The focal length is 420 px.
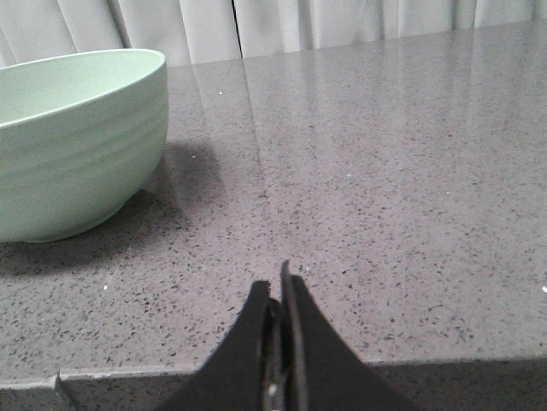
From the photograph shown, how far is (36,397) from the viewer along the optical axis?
19.1 centimetres

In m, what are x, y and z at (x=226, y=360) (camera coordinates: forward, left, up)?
(0.076, 0.008, -0.029)

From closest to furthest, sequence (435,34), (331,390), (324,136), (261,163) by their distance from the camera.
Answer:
(331,390) → (261,163) → (324,136) → (435,34)

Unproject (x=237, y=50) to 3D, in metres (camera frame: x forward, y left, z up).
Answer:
(0.730, 0.059, 0.251)

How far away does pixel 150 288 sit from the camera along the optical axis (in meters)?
0.23

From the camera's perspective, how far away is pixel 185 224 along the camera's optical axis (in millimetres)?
285

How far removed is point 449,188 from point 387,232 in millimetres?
65

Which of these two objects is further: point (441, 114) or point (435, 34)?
point (435, 34)

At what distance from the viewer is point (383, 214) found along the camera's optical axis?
0.26 meters

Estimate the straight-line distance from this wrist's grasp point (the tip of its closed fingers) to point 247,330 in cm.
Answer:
3.2

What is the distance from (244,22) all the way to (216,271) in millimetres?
574

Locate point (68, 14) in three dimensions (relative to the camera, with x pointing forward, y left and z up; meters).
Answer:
(0.705, 0.336, 0.301)

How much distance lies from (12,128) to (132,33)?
0.59 meters

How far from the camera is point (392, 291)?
0.21 meters

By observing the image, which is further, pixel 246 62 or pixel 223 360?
pixel 246 62

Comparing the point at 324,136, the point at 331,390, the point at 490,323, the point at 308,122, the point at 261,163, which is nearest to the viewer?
the point at 331,390

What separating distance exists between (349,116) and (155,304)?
0.909 ft

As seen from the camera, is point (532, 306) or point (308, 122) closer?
point (532, 306)

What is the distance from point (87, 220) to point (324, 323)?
22.7 centimetres

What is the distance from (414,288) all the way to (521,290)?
0.05m

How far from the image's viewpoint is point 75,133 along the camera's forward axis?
0.22m

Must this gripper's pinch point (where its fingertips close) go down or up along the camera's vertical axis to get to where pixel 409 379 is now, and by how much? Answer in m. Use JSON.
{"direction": "down", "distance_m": 0.044}

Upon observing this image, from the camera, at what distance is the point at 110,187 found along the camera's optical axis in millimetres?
261

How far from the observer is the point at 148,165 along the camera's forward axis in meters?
0.28

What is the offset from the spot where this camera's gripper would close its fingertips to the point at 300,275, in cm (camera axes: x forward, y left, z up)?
(10.9, -1.3, -1.1)

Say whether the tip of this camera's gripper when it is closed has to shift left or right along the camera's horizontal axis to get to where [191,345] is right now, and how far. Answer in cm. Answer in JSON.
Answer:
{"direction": "left", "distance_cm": 3.9}

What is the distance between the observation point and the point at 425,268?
217 millimetres
